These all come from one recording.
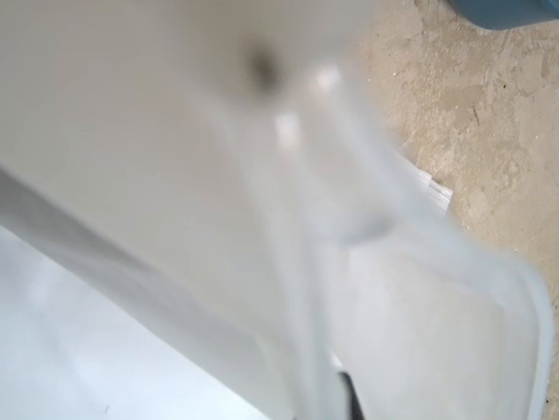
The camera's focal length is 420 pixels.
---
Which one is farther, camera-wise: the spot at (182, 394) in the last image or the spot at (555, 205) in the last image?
The spot at (555, 205) in the last image
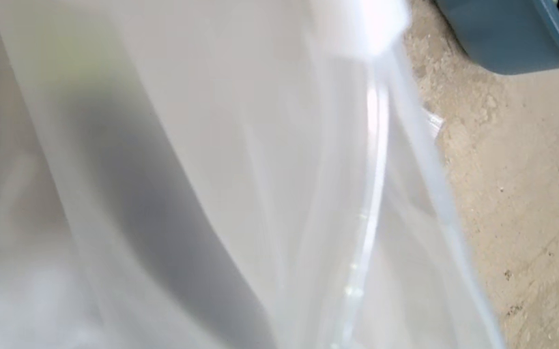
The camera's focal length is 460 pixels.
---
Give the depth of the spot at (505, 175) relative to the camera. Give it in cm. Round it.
Roughly 30 centimeters
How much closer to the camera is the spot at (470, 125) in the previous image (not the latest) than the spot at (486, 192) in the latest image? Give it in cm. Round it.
4 centimeters
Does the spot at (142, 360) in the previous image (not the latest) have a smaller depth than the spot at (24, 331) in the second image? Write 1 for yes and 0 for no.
0
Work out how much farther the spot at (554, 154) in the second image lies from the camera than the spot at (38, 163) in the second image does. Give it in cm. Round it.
Roughly 16 centimeters
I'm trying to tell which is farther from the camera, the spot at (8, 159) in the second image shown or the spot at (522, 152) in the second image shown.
The spot at (522, 152) in the second image shown
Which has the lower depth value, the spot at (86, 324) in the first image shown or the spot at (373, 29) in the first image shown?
The spot at (86, 324) in the first image shown
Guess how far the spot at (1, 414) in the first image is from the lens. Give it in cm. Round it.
Roughly 18 centimeters
